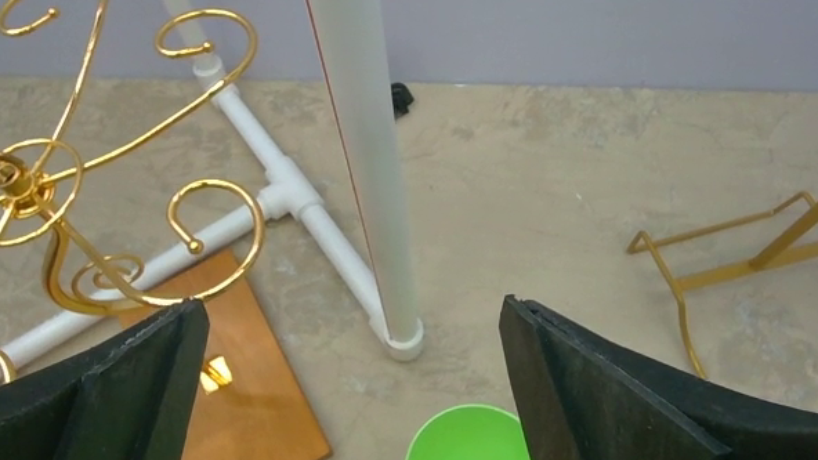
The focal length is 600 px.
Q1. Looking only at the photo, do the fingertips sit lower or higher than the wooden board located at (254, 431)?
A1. higher

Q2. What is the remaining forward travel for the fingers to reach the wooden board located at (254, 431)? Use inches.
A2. 4

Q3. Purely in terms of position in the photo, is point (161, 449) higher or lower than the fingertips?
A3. lower

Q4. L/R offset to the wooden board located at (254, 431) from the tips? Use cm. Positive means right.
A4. -9

